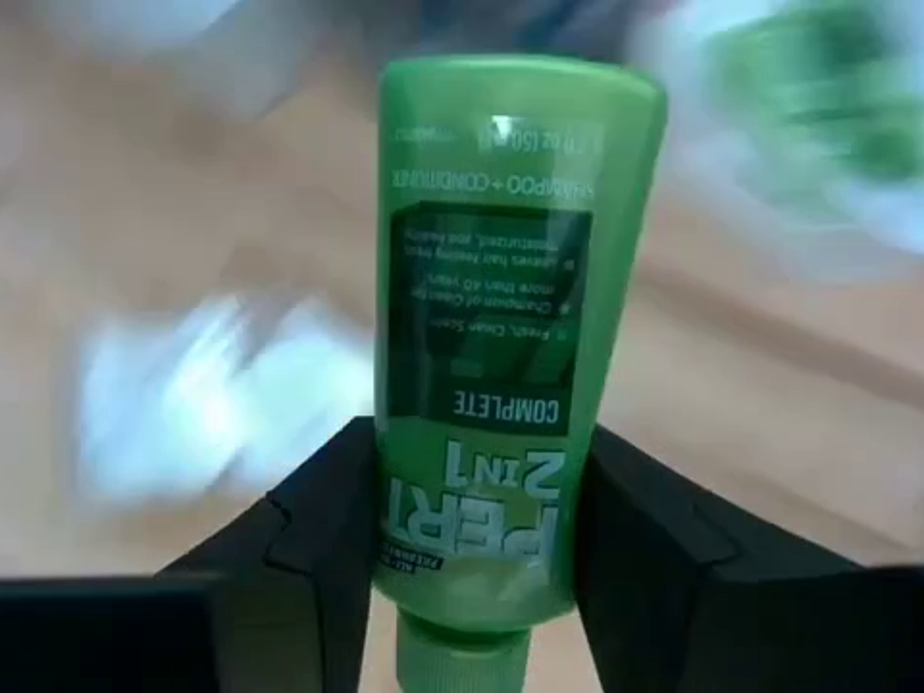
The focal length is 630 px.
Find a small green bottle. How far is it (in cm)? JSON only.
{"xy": [520, 135], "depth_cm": 7.3}
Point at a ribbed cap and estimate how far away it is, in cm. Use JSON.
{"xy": [451, 663], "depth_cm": 8.8}
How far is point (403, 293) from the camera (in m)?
0.082
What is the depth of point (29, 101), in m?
0.343
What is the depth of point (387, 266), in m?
0.084
